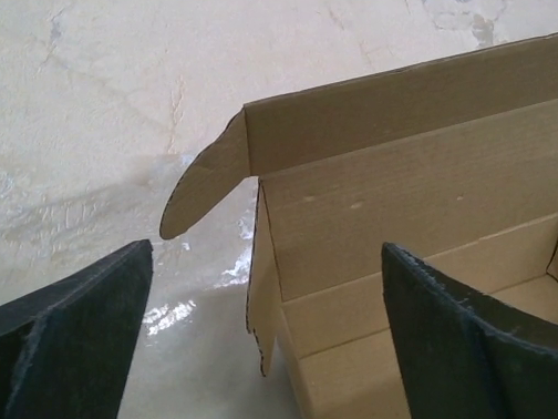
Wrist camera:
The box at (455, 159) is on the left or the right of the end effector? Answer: Right
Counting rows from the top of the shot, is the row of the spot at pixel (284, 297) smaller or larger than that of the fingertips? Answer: Larger
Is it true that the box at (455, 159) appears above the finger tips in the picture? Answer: Yes
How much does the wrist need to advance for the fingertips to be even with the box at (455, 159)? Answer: 4.8cm
